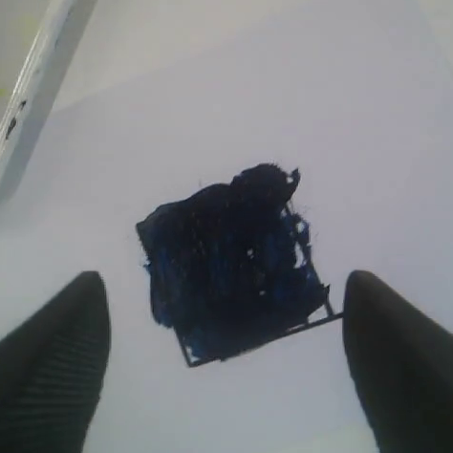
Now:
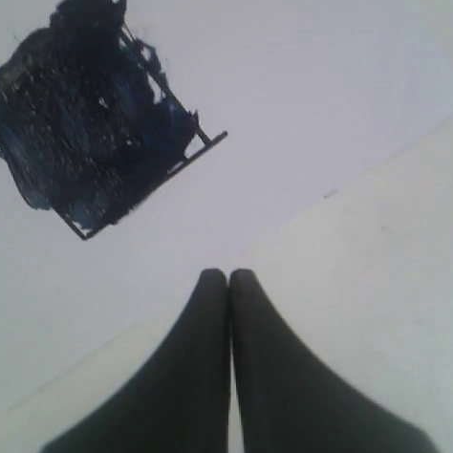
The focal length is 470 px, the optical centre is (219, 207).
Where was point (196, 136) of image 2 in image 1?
[322, 306]
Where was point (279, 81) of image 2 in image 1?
[409, 284]
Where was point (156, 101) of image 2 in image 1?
[296, 266]
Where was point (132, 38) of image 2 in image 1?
[293, 212]
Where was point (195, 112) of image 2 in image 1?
[328, 285]
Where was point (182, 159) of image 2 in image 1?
[303, 322]
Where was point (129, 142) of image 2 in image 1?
[262, 292]
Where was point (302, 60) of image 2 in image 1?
[434, 273]
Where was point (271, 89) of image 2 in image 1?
[401, 288]
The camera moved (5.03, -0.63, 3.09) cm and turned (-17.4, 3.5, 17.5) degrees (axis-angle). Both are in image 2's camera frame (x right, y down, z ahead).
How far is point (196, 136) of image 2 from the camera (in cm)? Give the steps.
Match in image 1: (322, 306)
Lens distortion: small
With the camera's turn undone = (322, 306) rotated by (17.4, -3.5, -17.5) degrees = (295, 133)
Parallax in x = 295 - 196 = 99 px
Pixels from centre = 295 - 219 = 76 px
Depth = (focal length * move right - pixels from centre * move ahead) / parallax = (470 * 5.03 - 76 * 3.09) / 99 = (2364.1 - 234.84) / 99 = 2129.26 / 99 = 21.5 cm
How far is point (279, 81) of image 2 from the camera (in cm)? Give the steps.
Match in image 1: (409, 284)
Lens distortion: small
With the camera's turn undone = (409, 284) rotated by (17.4, -3.5, -17.5) degrees = (372, 86)
Parallax in x = 372 - 279 = 93 px
Pixels from centre = 372 - 219 = 153 px
Depth = (focal length * move right - pixels from centre * move ahead) / parallax = (470 * 5.03 - 153 * 3.09) / 93 = (2364.1 - 472.77) / 93 = 1891.33 / 93 = 20.3 cm
